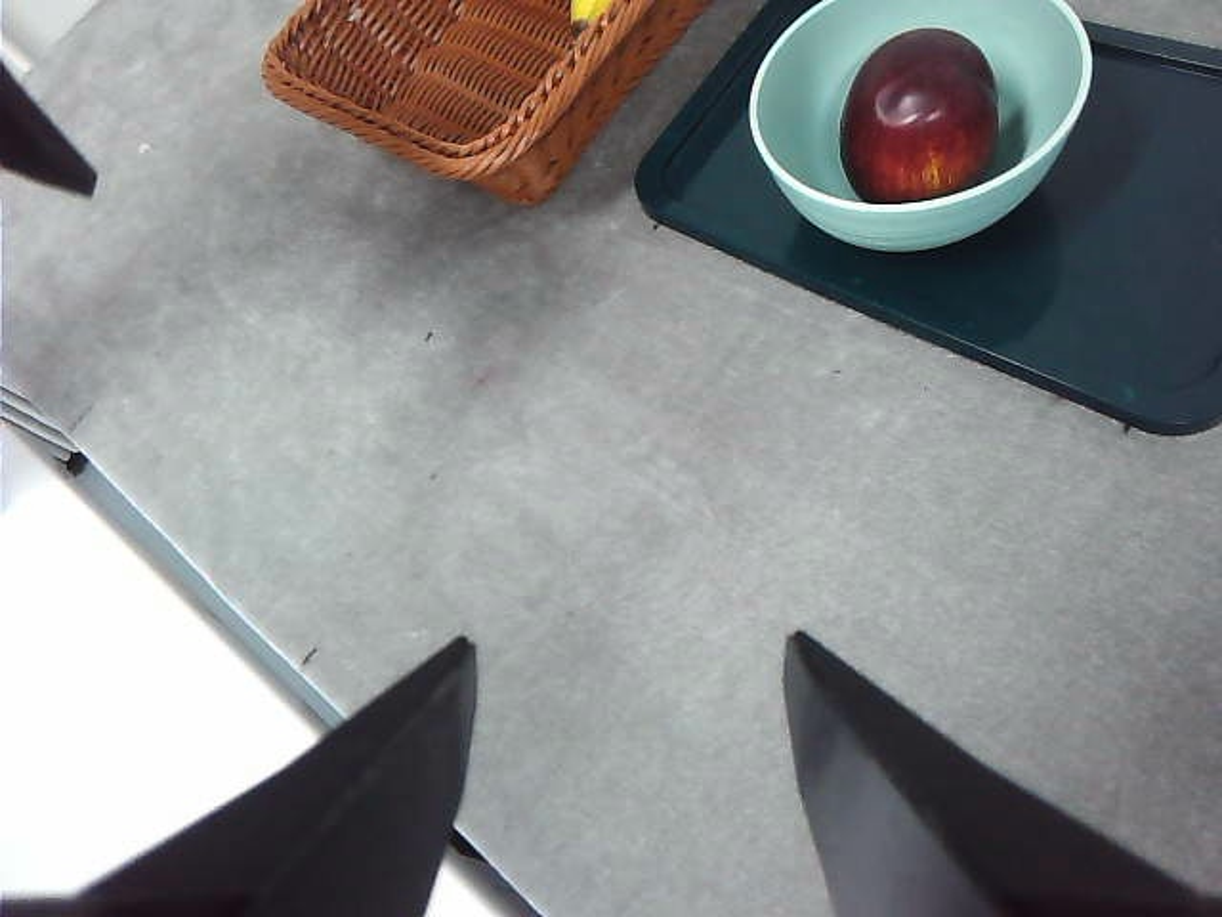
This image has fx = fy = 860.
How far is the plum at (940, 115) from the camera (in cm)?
30.9
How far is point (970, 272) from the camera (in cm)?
34.2
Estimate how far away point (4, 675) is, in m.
0.41
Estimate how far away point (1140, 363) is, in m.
0.31
